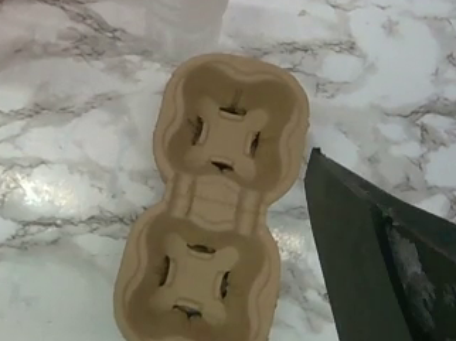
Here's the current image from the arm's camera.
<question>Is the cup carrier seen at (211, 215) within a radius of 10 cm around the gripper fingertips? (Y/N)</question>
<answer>N</answer>
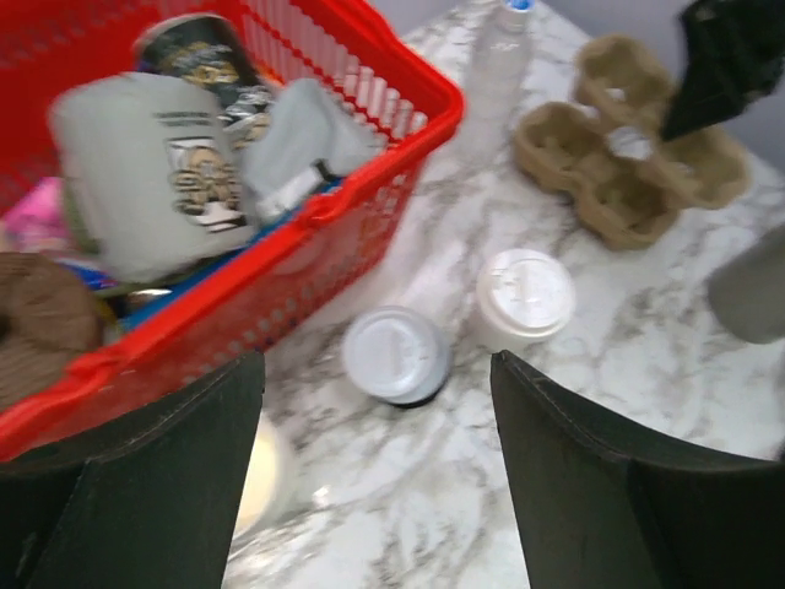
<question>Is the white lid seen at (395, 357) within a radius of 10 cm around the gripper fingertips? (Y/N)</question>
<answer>N</answer>
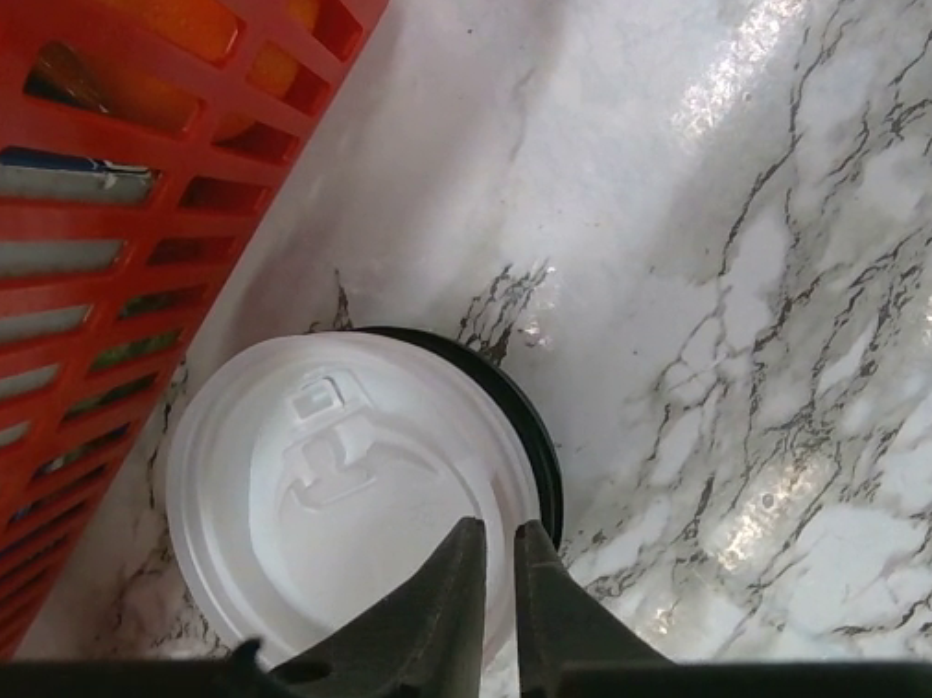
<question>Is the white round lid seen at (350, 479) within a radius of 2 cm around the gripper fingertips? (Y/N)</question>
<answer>N</answer>
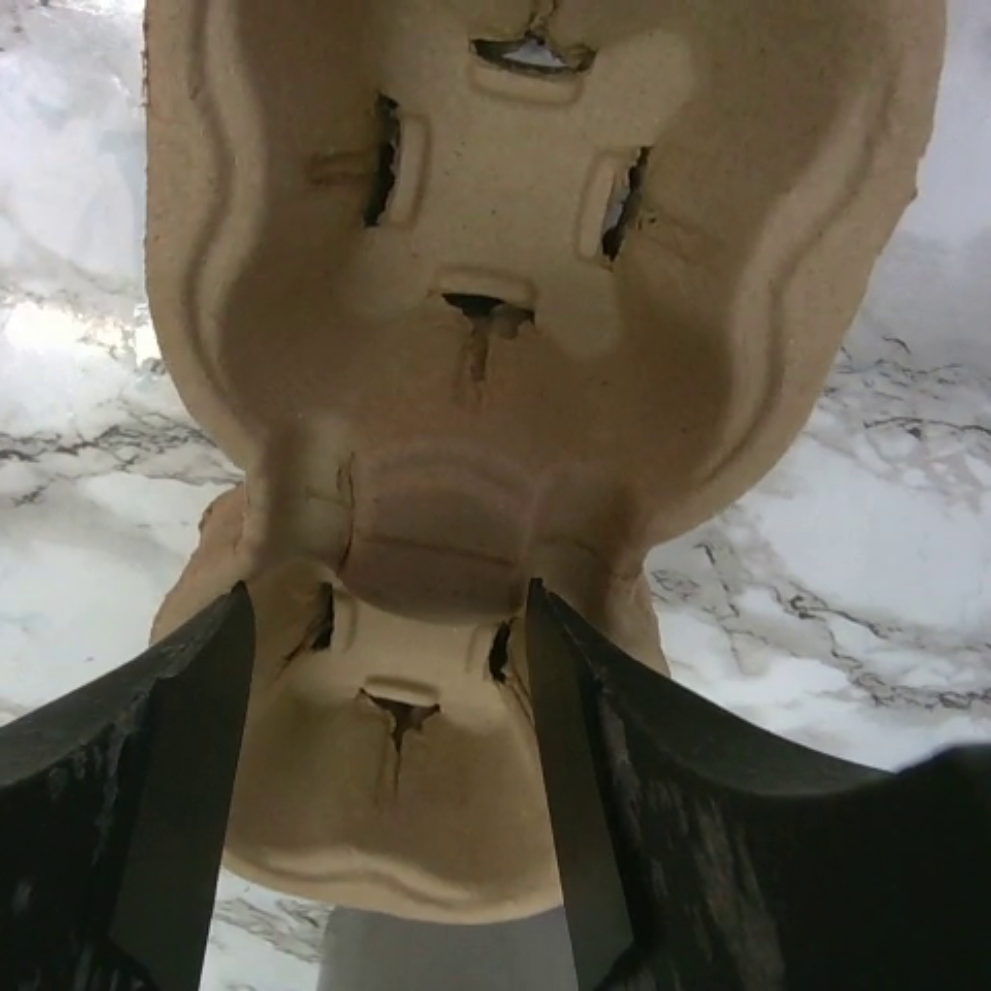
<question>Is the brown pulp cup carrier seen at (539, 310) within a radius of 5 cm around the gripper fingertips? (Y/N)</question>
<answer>N</answer>
